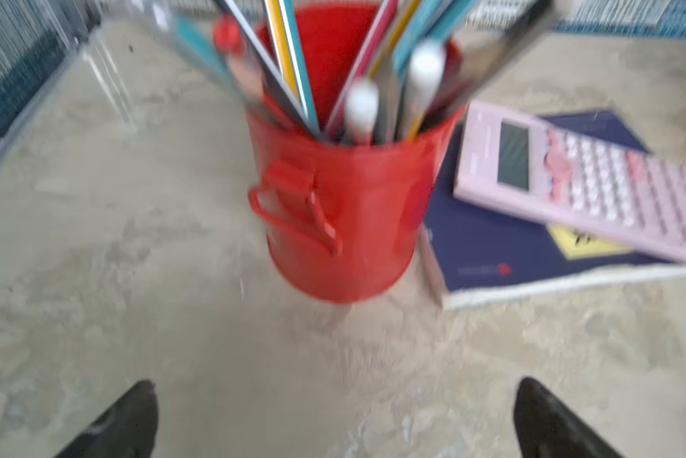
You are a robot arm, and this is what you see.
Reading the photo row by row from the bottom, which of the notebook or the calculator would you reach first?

the notebook

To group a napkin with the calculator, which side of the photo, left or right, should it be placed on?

right

